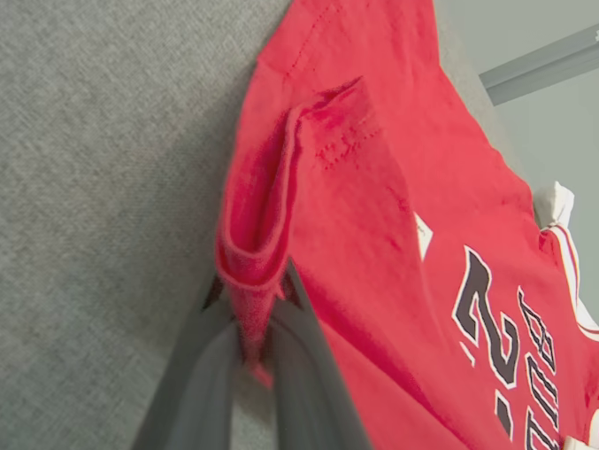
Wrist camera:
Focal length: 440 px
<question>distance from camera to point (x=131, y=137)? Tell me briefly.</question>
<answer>Depth: 0.105 m.</answer>
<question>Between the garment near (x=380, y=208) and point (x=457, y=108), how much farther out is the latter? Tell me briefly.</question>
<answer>Close to 0.106 m.</answer>
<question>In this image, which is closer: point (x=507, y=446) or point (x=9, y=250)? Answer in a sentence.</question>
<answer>I'd say point (x=9, y=250).</answer>
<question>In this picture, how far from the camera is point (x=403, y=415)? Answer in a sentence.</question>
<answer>I'd estimate 0.141 m.</answer>
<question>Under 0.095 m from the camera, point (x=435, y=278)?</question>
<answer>No.</answer>
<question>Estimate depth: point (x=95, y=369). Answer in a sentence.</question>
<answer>I'd estimate 0.092 m.</answer>
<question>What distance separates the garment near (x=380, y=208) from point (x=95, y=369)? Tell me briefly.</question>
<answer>0.105 m or so.</answer>
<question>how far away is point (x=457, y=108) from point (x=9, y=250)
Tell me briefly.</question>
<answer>Roughly 0.246 m.</answer>
